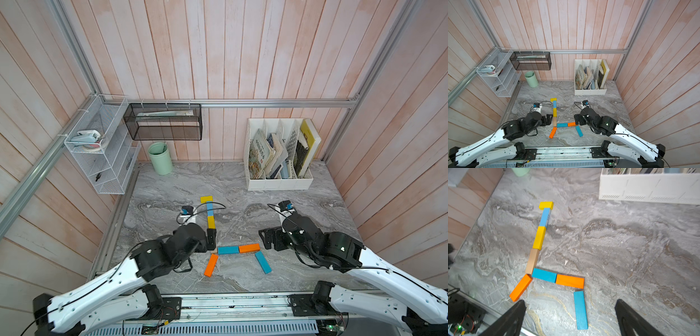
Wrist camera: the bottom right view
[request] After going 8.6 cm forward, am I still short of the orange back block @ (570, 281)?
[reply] yes
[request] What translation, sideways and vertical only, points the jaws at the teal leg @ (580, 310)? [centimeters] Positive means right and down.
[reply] (2.6, 17.4)
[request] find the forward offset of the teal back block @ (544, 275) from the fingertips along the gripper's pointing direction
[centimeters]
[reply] 19.6
